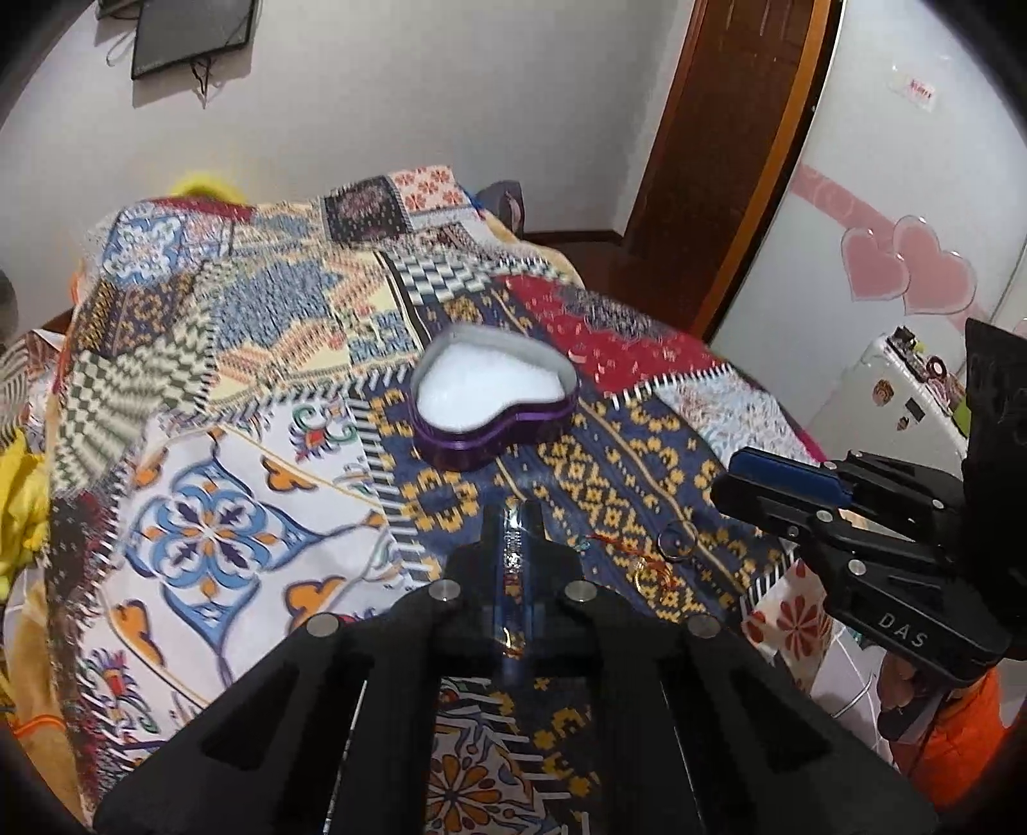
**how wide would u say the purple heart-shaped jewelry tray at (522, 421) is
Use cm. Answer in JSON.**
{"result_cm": 9.3}

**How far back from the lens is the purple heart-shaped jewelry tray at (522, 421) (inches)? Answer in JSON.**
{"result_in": 8.4}

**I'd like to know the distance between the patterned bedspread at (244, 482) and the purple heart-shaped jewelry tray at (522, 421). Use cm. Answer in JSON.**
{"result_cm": 16.0}

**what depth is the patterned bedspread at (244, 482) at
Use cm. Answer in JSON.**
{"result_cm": 17.8}

